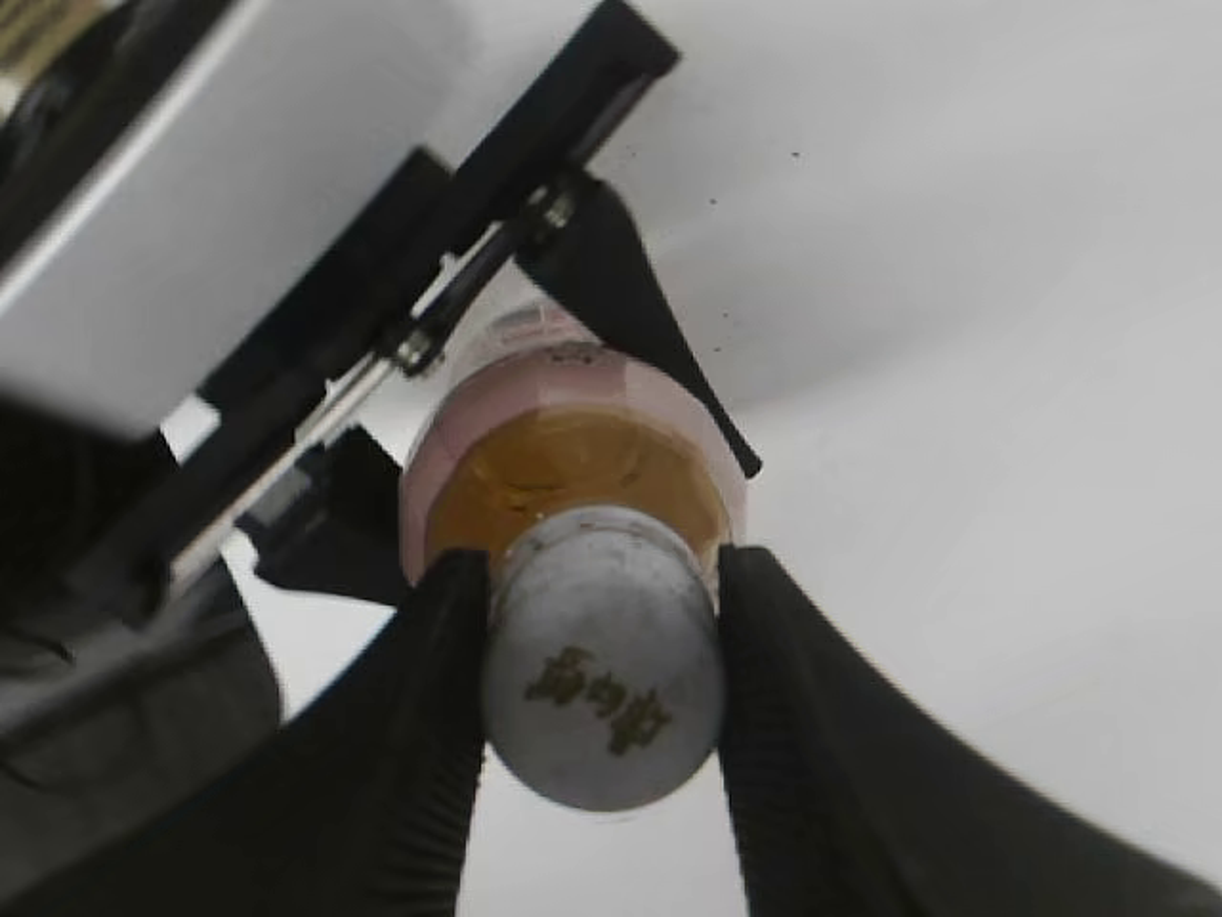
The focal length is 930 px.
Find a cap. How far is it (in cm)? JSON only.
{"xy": [604, 679], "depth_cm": 10.3}
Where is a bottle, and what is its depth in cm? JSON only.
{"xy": [569, 463], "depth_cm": 14.8}
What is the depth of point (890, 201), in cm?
31.6
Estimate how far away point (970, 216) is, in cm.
31.9
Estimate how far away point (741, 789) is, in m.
0.103
